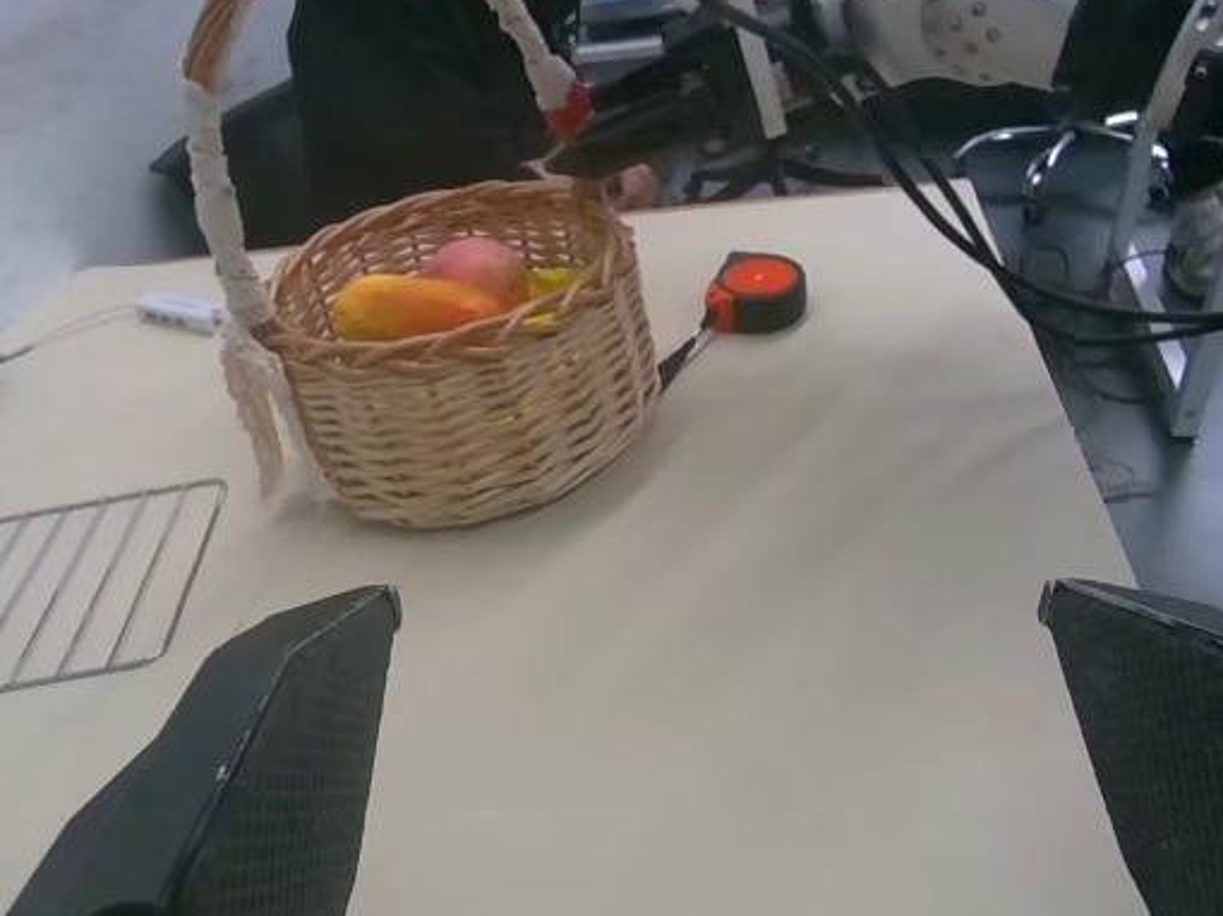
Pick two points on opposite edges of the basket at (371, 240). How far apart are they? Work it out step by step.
Real span ≈ 18.9 cm
Edge pixels: (216, 267), (602, 202)
Span in the image = √((602 − 216)² + (267 − 202)²) = 391 px
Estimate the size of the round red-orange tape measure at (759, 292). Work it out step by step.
Real span ≈ 6.3 cm
Edge pixels: (706, 292), (806, 292)
Span in the image = 806 − 706 = 100 px
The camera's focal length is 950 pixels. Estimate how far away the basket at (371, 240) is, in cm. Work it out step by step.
Depth = focal length × real span / span in the image = 950 × 18.9 / 391 = 45.9 cm
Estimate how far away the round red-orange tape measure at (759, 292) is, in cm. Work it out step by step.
Depth = focal length × real span / span in the image = 950 × 6.3 / 100 = 59.9 cm
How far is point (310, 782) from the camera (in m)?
0.076
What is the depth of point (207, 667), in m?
0.076
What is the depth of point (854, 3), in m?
0.405
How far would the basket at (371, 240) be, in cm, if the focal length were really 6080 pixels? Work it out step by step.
Depth = focal length × real span / span in the image = 6080 × 18.9 / 391 = 293.9 cm
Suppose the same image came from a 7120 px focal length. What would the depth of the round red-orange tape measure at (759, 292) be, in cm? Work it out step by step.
Depth = focal length × real span / span in the image = 7120 × 6.3 / 100 = 448.6 cm
